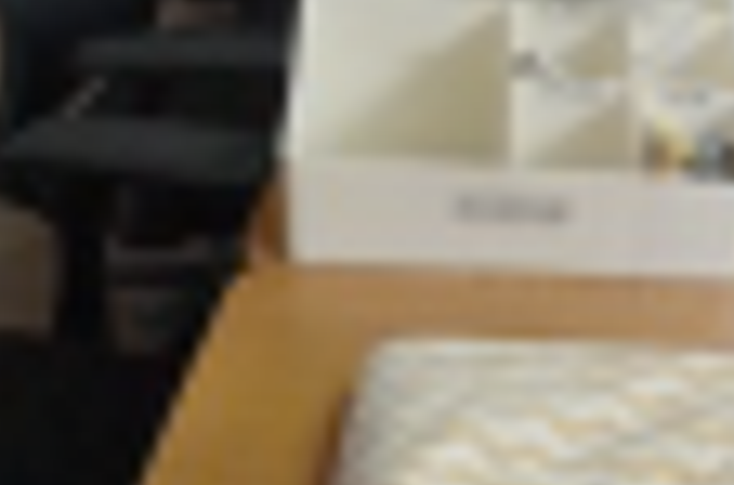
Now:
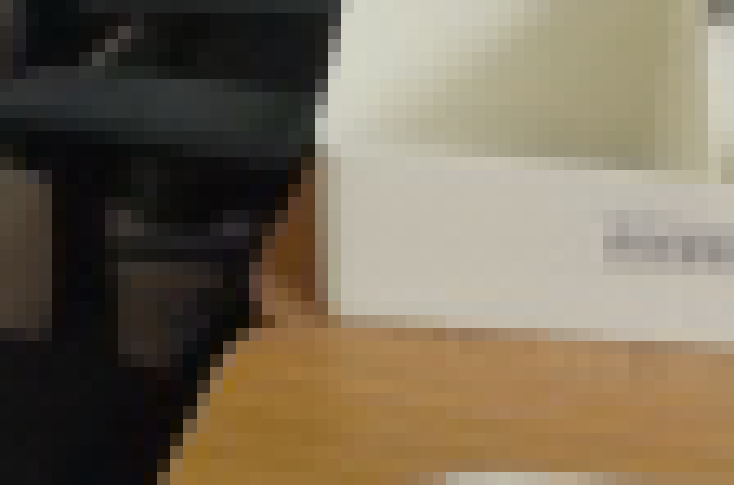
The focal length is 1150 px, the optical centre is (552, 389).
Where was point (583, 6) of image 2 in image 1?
[444, 66]
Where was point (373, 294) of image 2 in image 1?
[319, 247]
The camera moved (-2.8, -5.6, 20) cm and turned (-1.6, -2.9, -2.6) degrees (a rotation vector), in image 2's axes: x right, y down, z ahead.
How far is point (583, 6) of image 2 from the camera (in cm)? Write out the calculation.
Match in image 1: (444, 66)
Lens distortion: too large to triangulate
Depth ≈ 34.7 cm
